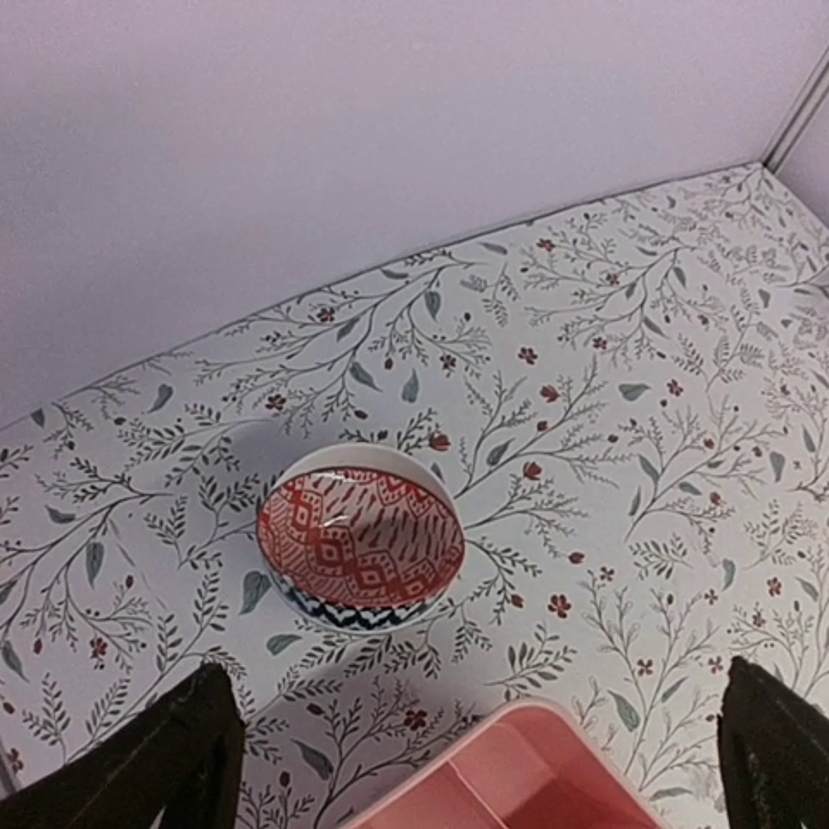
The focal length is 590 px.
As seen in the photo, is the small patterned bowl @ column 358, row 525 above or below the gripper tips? Above.
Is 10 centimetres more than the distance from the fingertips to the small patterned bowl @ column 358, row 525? No.
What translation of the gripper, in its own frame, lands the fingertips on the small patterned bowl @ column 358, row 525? Left by 7.9 centimetres; down by 14.1 centimetres; forward by 23.8 centimetres.
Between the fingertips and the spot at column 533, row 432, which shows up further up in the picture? The spot at column 533, row 432.
